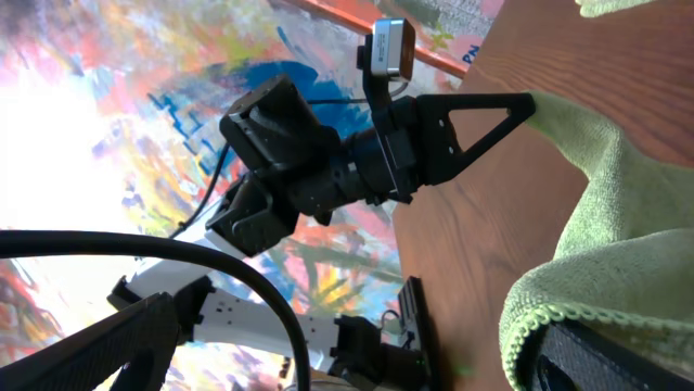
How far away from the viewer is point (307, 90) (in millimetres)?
1151

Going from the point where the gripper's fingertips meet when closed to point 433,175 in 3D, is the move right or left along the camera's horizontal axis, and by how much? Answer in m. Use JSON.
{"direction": "right", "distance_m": 0.067}

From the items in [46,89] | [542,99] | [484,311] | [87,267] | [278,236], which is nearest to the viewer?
[542,99]

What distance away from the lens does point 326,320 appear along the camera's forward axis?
51.4 cm

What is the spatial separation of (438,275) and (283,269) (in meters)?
1.01

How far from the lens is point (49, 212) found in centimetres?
138.2

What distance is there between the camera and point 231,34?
1.07 metres

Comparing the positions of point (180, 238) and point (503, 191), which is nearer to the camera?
point (180, 238)

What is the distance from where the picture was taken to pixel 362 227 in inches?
55.50

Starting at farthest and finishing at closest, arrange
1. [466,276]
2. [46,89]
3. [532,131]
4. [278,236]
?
[46,89] → [466,276] → [532,131] → [278,236]

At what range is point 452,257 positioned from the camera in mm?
617

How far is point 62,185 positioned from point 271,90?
4.827 feet

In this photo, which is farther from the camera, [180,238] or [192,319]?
[192,319]

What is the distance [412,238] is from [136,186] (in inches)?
42.26

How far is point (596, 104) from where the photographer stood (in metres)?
0.41

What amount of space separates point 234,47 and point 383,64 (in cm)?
97.6

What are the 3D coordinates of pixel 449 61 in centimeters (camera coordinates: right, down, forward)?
(32.8, -41.0, 108.8)

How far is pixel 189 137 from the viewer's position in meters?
1.23

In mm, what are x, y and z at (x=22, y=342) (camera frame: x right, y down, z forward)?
(-1538, 712, 1670)

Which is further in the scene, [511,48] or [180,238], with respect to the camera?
[511,48]

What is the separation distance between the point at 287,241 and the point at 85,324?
1042 millimetres

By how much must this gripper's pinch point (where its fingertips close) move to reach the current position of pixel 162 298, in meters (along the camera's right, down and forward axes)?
(-0.046, -0.009, -0.007)

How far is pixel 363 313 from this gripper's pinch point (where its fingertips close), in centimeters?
162.6

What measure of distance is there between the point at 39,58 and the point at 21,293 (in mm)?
1061

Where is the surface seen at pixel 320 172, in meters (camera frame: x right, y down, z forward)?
(-0.020, -0.018, 0.299)

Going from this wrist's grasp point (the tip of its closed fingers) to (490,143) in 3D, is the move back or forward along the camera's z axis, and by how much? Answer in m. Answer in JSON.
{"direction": "forward", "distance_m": 0.159}

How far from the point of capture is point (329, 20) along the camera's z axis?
3.443ft
